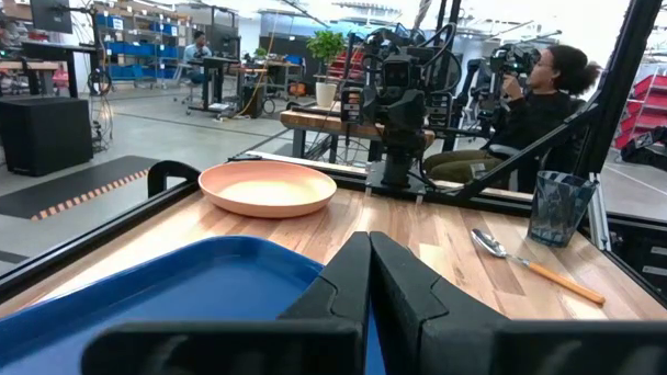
Can you see whether point 366,171 or point 232,31 is farther from the camera? Use a full sentence. -> Measured from the camera, the farther of point 366,171 and point 232,31 is point 232,31.
How much depth separates point 445,231 from point 15,160? Round it. Use a full sentence. -> From the camera, point 15,160 is more distant than point 445,231 by 84 in.
If I'm looking through this camera, how far away is point 83,272? Round it. Use a full sentence. -> Point 83,272 has a depth from the camera of 16 in.
Pick the nearer of point 138,147 and point 458,213. Use a full sentence. -> Between point 138,147 and point 458,213, the one more in the foreground is point 458,213.
